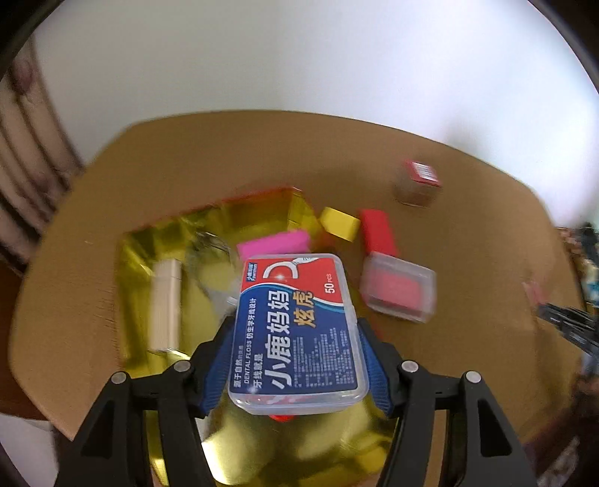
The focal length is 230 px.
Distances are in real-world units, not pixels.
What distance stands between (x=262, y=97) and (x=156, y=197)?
27.0 centimetres

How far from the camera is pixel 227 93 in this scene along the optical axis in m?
0.339

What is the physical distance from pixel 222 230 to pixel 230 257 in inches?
1.03

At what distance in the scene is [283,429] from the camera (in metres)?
0.139

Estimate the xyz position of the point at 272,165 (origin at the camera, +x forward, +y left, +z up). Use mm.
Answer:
(273, 30, 115)

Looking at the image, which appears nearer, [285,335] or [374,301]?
[285,335]

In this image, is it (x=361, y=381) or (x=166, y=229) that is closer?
(x=361, y=381)

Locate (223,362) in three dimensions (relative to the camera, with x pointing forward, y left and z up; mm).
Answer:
(85, 30, -43)

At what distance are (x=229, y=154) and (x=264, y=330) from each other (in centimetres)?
26.2

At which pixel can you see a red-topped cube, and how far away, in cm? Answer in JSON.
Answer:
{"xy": [419, 183], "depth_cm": 23.2}

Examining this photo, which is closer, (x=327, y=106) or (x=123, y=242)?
(x=123, y=242)

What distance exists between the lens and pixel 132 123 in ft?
1.194

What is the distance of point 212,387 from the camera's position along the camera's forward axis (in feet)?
0.235

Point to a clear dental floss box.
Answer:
(300, 322)

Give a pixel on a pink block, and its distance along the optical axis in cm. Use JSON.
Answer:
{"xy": [273, 243], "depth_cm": 18.1}

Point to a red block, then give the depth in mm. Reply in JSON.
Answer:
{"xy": [378, 232], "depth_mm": 210}

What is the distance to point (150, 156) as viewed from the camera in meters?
0.282

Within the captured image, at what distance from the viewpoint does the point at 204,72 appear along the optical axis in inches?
11.69

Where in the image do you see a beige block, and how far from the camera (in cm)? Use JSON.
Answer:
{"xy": [167, 304], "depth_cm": 15.2}

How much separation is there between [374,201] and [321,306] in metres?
0.190

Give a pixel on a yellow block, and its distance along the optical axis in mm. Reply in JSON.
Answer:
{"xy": [341, 222], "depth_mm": 198}

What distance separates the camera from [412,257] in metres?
0.219

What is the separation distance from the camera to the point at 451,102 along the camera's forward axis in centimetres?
29.5
